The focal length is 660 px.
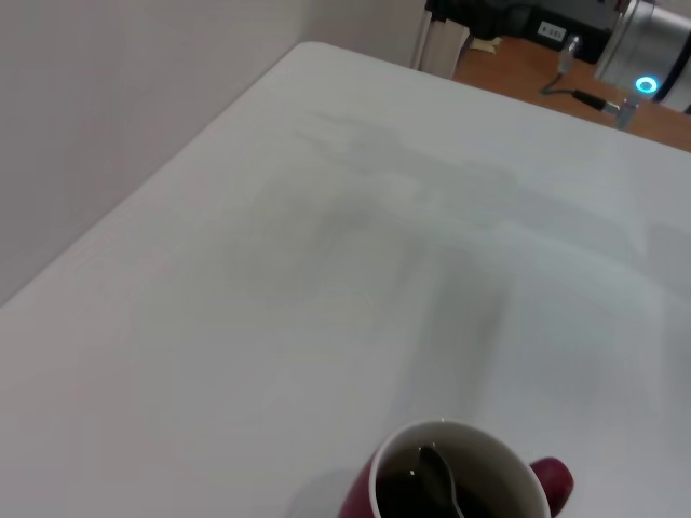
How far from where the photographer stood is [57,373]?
397mm

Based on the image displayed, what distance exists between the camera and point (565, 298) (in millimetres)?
518

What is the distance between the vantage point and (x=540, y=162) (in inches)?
26.19

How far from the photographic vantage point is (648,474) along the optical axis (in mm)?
408

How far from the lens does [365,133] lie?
2.157 feet

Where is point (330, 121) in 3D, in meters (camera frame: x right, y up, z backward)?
(-0.008, 0.142, -0.666)

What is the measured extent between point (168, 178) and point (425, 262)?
226 millimetres

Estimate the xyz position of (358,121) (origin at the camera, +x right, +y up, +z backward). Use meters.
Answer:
(0.021, 0.144, -0.674)

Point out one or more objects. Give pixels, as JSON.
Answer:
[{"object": "red cup", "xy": [460, 487]}]

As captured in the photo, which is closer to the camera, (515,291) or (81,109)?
(81,109)

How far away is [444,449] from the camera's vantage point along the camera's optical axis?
0.32m

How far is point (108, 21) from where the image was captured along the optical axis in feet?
1.37

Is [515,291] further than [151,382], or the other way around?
[515,291]

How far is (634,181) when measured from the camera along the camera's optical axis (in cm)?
66.4

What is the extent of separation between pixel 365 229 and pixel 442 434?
0.835ft

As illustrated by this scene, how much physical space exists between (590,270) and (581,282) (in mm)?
21

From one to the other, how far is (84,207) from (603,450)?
0.39 m
